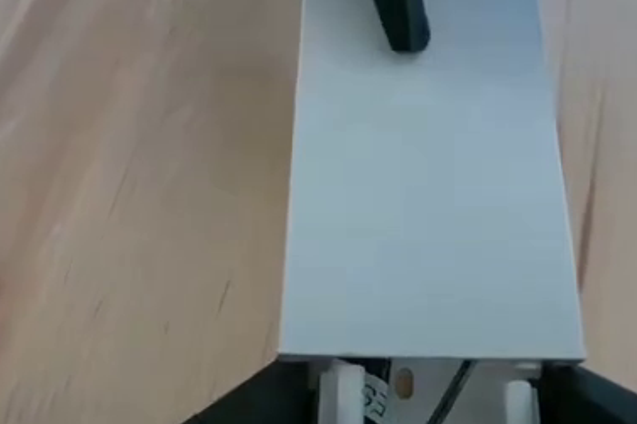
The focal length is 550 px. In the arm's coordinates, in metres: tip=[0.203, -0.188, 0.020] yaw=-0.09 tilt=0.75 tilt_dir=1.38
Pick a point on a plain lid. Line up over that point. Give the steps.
Plain lid: pixel (421, 190)
Where the gripper would land: (402, 374)
Offset right in the picture ≈ 0.001 m
Offset up in the picture ≈ 0.029 m
Picture right, in the arm's axes = (cos(yaw), sin(yaw)) = (cos(-0.09), sin(-0.09)) = (0.996, -0.090)
Picture up, in the arm's axes = (-sin(yaw), cos(yaw)) = (0.090, 0.996)
Move = offset right × picture right + offset up × picture up = 0.001 × (0.996, -0.090) + 0.029 × (0.090, 0.996) = (0.004, 0.029) m
Target = tip + move = (0.203, -0.188) + (0.004, 0.029) = (0.207, -0.159) m
Distance to move = √(0.004² + 0.029²) = 0.029 m
Lined up before the move (within 0.02 m)? 0.029 ≥ 0.02, so no
